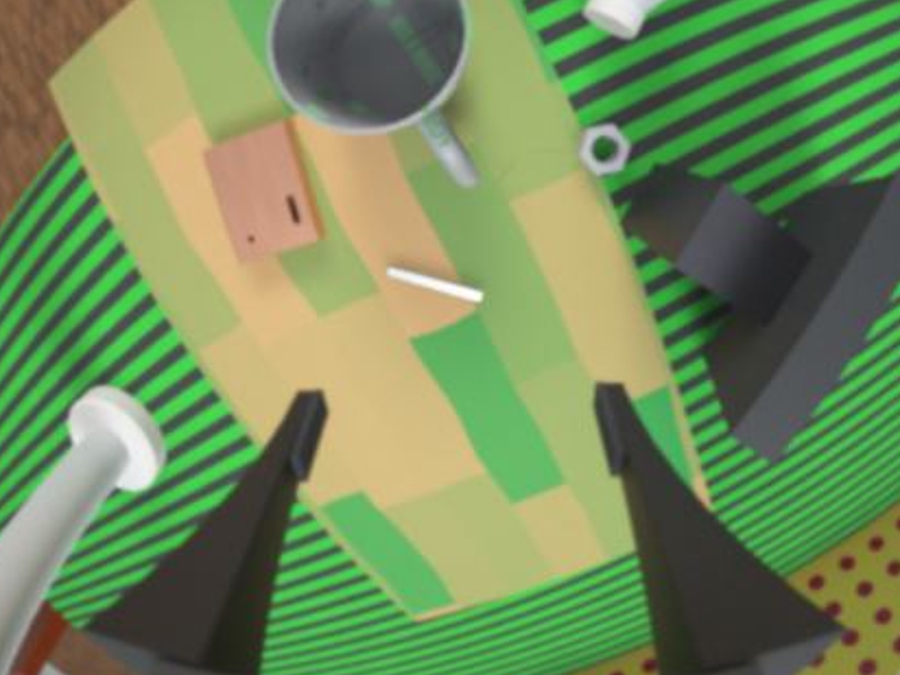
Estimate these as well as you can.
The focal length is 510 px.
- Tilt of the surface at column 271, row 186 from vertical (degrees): 90
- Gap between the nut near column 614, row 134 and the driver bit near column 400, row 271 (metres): 0.095
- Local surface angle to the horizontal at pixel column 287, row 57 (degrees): 89
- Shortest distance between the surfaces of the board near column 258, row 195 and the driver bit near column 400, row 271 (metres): 0.042
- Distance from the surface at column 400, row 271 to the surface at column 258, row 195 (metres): 0.095
